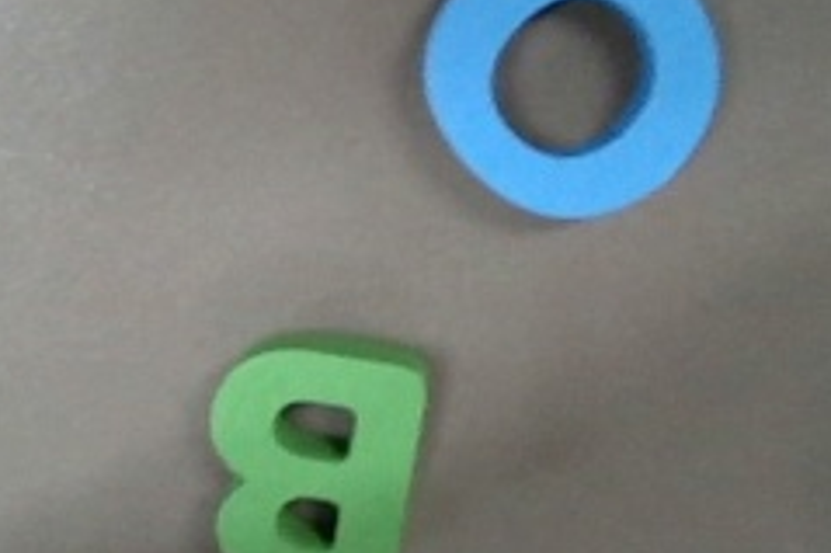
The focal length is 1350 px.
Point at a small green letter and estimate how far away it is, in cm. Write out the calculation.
Location: (311, 523)
Edges: (215, 446), (410, 482)
Span in pixels = sqrt((410 - 215)^2 + (482 - 446)^2) = 198 px
True span ≈ 2.4 cm
Distance from the camera = focal length * true span / span in pixels = 1350 * 2.4 / 198 = 16.4 cm
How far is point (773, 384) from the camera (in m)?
0.167
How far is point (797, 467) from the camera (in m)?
0.169
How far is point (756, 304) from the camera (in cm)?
16.5
